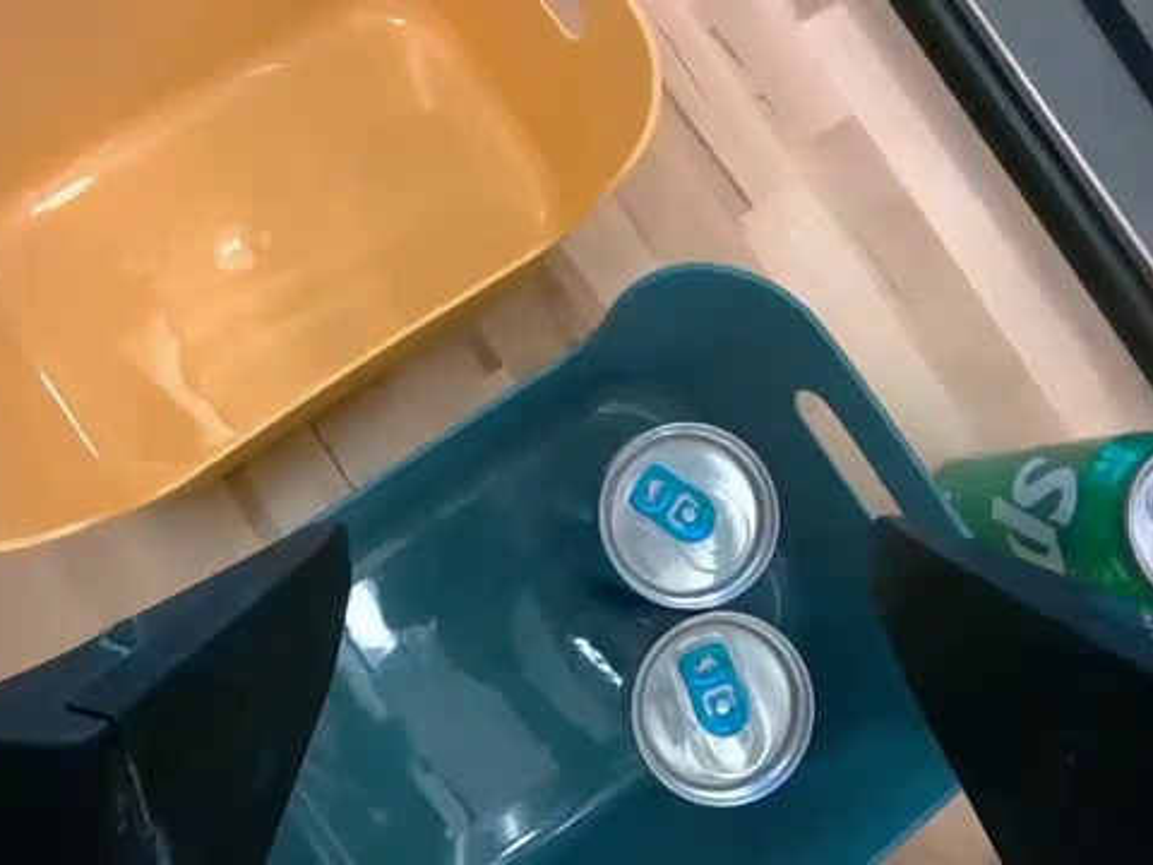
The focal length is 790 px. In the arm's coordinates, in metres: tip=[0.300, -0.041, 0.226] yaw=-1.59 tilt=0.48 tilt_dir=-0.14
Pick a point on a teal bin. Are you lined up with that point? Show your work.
Teal bin: pixel (510, 481)
Where the gripper would land: (544, 533)
Gap right in the image ~ -0.015 m
Gap up in the image ~ 0.023 m
Image right, in the arm's axes = (cos(yaw), sin(yaw)) = (cos(-1.59), sin(-1.59)) = (-0.019, -1.000)
Image up, in the arm's axes = (-sin(yaw), cos(yaw)) = (1.000, -0.019)
Move = gap right * image right + gap up * image up = -0.015 * (-0.019, -1.000) + 0.023 * (1.000, -0.019) = (0.023, 0.015) m
Goal = tip + move = (0.300, -0.041) + (0.023, 0.015) = (0.323, -0.026) m
Length of the move = sqrt(0.023**2 + 0.015**2) = 0.027 m
Lined up (within 0.02 m)? 0.027 >= 0.02, so no
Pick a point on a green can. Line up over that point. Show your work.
Green can: pixel (1137, 520)
Where the gripper would land: (544, 533)
Gap right in the image ~ 0.186 m
Gap up in the image ~ 0.006 m
Image right, in the arm's axes = (cos(yaw), sin(yaw)) = (cos(-1.59), sin(-1.59)) = (-0.019, -1.000)
Image up, in the arm's axes = (-sin(yaw), cos(yaw)) = (1.000, -0.019)
Move = gap right * image right + gap up * image up = 0.186 * (-0.019, -1.000) + 0.006 * (1.000, -0.019) = (0.002, -0.186) m
Goal = tip + move = (0.300, -0.041) + (0.002, -0.186) = (0.302, -0.227) m
Length of the move = sqrt(0.002**2 + (-0.186)**2) = 0.186 m
Lined up before the move (within 0.02 m)? 0.186 >= 0.02, so no
